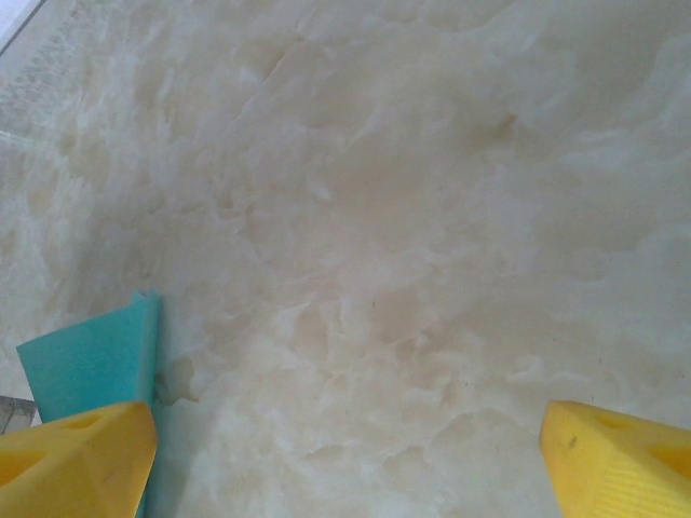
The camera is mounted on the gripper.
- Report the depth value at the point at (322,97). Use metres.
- Approx. 0.212 m.
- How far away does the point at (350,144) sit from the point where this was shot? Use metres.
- Approx. 0.198 m.
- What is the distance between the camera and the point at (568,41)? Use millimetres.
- Approx. 149 mm.
